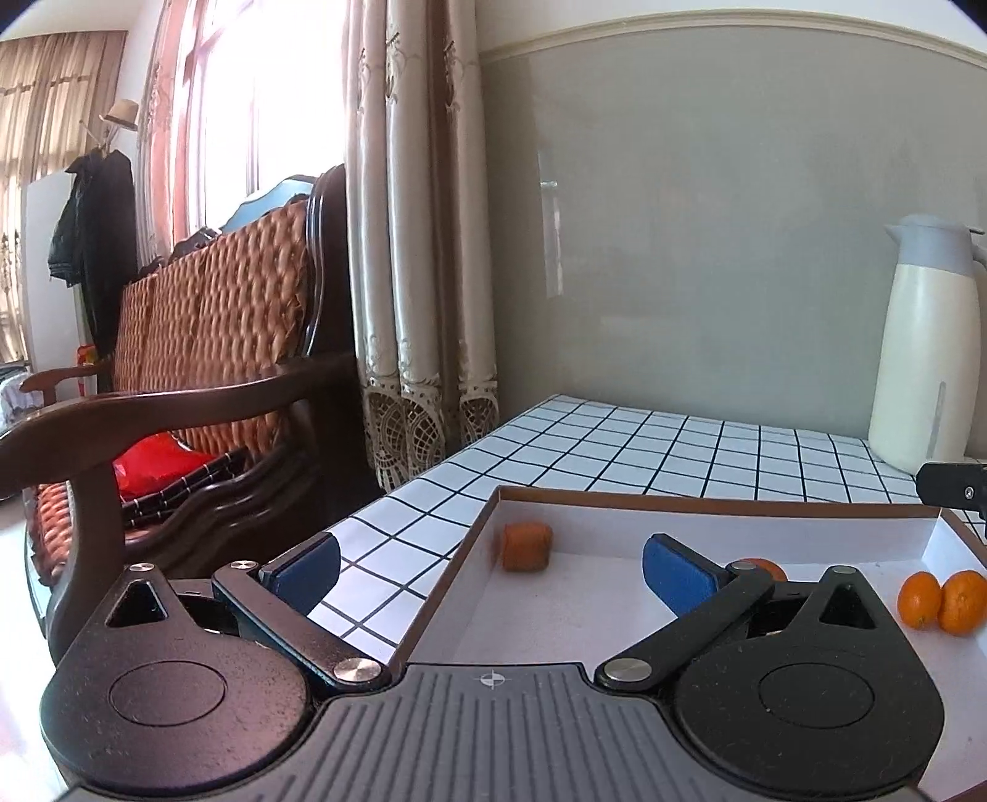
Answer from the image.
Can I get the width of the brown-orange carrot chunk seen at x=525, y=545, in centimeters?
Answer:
2.8 cm
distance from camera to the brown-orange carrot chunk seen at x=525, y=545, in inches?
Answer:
10.5 in
